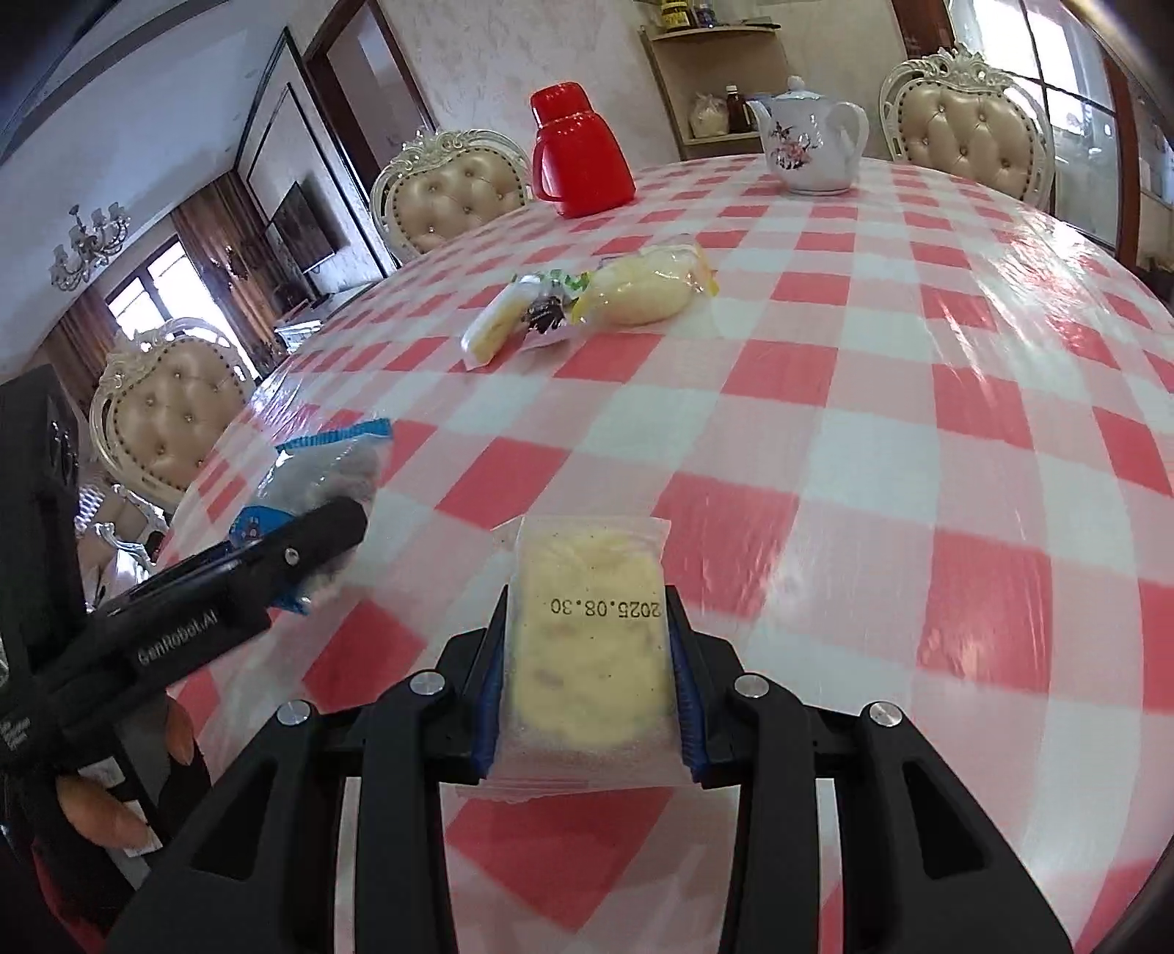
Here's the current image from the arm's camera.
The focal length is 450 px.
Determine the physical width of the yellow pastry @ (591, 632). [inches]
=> roughly 1.4 in
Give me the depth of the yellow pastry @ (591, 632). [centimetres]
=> roughly 9.6 cm
